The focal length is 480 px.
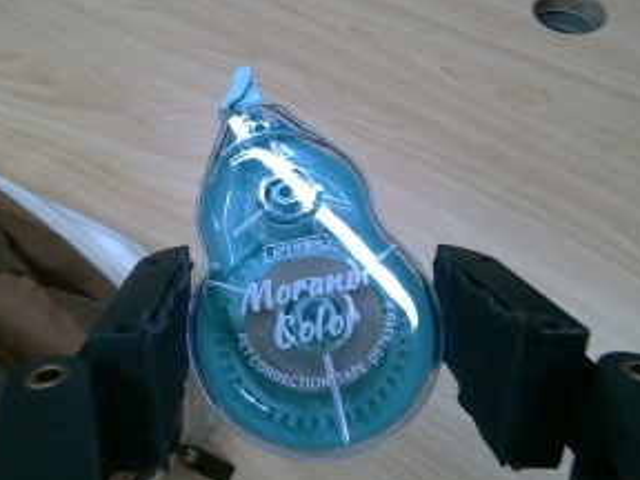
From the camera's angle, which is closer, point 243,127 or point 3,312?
point 243,127

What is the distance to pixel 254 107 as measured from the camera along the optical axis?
97 millimetres

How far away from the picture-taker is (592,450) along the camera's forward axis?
0.222 feet

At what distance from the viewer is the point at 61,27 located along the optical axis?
0.37 metres

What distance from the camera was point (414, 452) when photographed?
8.85 inches

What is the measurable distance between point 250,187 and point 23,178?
27.9 cm

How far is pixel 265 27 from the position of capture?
0.37 meters

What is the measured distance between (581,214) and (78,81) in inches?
13.60

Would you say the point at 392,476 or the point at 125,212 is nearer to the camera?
the point at 392,476

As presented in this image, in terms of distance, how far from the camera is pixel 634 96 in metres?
0.33

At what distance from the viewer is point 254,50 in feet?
1.17

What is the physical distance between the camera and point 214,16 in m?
0.38

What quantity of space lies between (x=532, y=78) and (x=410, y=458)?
0.848ft

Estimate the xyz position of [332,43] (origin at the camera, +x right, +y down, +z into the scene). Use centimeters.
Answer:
(0.8, -14.5, 35.8)

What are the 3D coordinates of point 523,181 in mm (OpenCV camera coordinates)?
(119, -35, 299)

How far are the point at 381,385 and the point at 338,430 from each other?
0.01 m

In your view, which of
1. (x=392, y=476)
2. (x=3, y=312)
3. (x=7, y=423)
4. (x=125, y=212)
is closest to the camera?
(x=7, y=423)

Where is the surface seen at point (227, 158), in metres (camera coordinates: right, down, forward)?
(-0.018, -0.016, 0.093)

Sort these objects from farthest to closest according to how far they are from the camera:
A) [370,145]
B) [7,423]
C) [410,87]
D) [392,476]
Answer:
[410,87]
[370,145]
[392,476]
[7,423]

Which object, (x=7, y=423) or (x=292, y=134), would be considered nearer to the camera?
(x=7, y=423)

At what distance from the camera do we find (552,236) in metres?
0.28

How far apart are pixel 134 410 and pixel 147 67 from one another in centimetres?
33.7

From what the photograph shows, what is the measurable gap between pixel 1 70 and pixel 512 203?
37.8 centimetres
